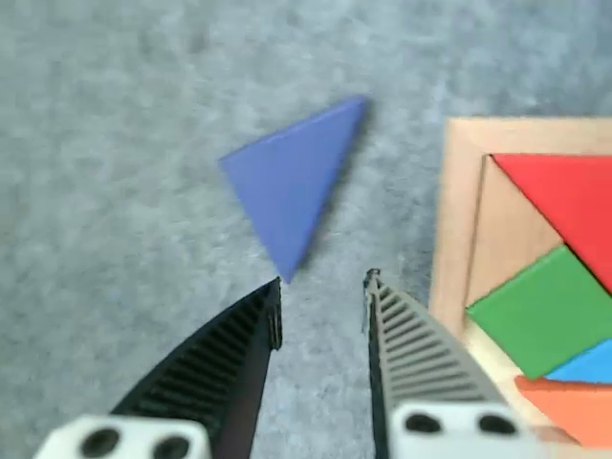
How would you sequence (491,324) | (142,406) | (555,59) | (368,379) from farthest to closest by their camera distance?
1. (368,379)
2. (491,324)
3. (555,59)
4. (142,406)

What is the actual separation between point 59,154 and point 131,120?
30 mm

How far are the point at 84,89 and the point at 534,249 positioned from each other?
147 mm

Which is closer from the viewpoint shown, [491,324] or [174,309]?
[491,324]

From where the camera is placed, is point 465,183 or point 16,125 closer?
point 465,183

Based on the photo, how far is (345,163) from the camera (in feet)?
0.443

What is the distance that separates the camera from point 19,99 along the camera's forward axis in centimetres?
14.2

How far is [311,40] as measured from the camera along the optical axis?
0.123 metres

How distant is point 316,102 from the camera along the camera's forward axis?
0.129 m

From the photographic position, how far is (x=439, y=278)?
137mm

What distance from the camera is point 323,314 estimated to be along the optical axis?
0.157m

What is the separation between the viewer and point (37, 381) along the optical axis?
0.624 feet

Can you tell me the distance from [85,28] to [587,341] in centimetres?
18.2

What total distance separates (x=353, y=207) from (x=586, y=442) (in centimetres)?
11.9

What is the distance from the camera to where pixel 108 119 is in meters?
0.140

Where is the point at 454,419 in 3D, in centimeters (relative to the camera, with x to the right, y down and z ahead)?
(2.6, 3.2, 7.4)

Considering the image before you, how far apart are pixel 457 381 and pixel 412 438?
0.064ft

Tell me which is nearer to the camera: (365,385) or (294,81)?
(294,81)

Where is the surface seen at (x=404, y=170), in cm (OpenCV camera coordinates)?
(3.0, -1.8, 13.4)

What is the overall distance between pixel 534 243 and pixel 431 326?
4.9 centimetres

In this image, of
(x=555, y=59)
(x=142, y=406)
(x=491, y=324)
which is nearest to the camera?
(x=142, y=406)

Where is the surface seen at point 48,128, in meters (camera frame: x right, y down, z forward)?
(-0.086, -0.034, 0.144)

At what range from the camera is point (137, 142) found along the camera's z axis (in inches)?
5.59
